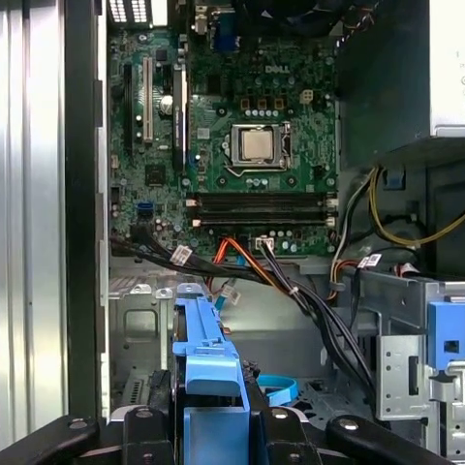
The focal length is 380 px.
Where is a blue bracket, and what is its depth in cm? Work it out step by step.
Pixel: (216, 431)
Edge pixels: (185, 377), (243, 372)
Span in pixels = sqrt((243 - 185)**2 + (377 - 372)**2) = 58 px
True span ~ 1.8 cm
Distance from the camera = focal length * true span / span in pixels = 380 * 1.8 / 58 = 11.8 cm
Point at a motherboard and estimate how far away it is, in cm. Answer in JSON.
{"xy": [223, 126], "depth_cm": 41.1}
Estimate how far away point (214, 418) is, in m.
0.11
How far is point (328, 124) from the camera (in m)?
0.41
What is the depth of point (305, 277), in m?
0.43
